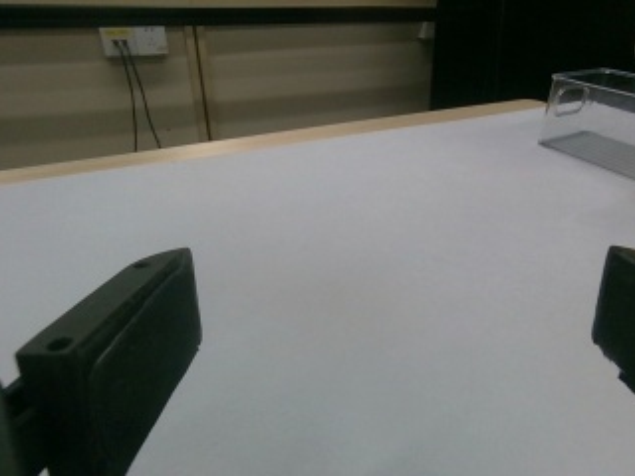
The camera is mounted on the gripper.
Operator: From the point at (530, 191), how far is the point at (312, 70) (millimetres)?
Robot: Roughly 1391 millimetres in a straight line.
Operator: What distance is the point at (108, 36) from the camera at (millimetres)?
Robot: Maybe 1243 millimetres.
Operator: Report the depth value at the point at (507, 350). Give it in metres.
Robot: Approximately 0.207 metres.
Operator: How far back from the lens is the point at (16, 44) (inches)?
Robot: About 46.3 inches from the camera.
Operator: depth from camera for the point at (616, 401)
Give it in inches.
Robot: About 7.1 inches from the camera.
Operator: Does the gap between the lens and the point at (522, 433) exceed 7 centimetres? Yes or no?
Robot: yes
